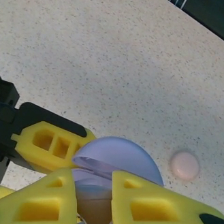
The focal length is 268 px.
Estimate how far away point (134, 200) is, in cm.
7.0
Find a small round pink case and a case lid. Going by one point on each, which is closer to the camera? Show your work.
Small round pink case: at (185, 165), depth ~ 45.3 cm
Case lid: at (120, 156), depth ~ 12.2 cm
Depths: 12.2 < 45.3
Closer to the camera: case lid
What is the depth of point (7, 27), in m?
0.59
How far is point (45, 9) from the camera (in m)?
0.63
